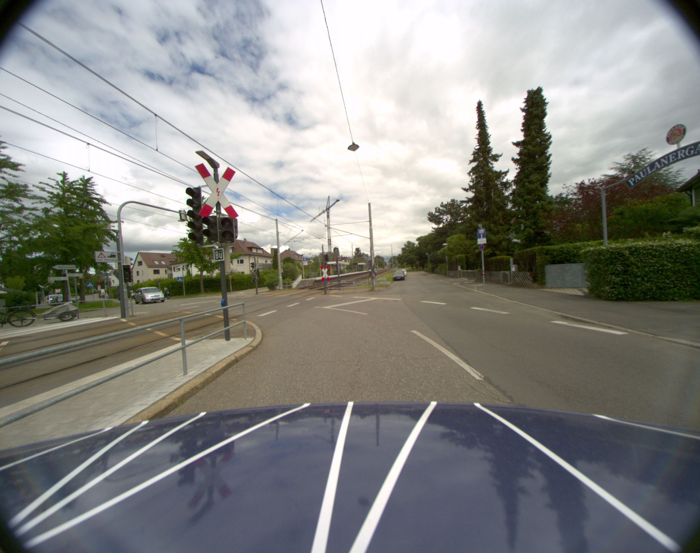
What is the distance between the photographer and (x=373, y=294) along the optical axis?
18.1 metres

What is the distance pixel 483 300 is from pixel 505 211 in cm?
1227

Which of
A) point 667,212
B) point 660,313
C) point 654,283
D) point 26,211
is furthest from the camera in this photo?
point 26,211

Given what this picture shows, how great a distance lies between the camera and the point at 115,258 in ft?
37.4

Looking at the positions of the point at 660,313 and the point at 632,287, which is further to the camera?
the point at 632,287

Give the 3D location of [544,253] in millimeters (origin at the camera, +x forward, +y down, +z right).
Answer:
(13119, -1389, 10287)

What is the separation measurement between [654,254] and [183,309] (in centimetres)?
2233

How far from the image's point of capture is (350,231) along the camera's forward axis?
2745 cm

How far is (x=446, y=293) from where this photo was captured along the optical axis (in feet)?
52.7

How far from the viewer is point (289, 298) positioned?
1860 cm

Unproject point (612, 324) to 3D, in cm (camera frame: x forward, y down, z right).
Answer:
(636, 117, 676)

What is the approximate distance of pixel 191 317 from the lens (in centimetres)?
1171

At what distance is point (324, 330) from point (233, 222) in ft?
12.9

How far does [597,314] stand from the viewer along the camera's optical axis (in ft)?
24.6

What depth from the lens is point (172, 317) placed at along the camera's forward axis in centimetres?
1212

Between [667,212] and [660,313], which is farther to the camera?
[667,212]

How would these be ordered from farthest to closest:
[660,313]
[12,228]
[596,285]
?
[12,228], [596,285], [660,313]

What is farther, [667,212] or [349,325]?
[667,212]

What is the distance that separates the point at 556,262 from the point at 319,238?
21762 millimetres

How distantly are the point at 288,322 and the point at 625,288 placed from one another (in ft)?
39.3

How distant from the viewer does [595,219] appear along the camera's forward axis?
14846 mm

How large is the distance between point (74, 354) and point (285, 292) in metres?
19.3

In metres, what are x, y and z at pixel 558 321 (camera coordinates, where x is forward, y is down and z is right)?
(7.18, 1.25, 6.04)
